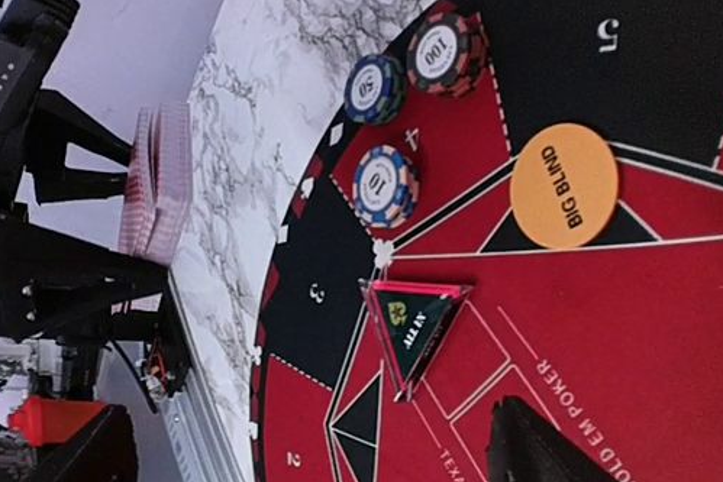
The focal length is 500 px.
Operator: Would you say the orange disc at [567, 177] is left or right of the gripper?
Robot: From what I can see, right.
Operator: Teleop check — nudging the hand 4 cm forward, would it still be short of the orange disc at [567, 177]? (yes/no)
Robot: Yes
